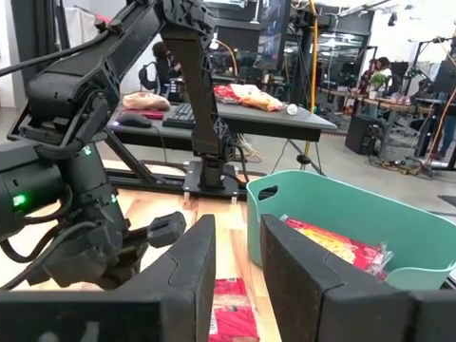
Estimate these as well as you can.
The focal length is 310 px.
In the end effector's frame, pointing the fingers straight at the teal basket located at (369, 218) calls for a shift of 239 mm to the right and 181 mm down.
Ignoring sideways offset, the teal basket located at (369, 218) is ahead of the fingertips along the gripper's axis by 332 mm.
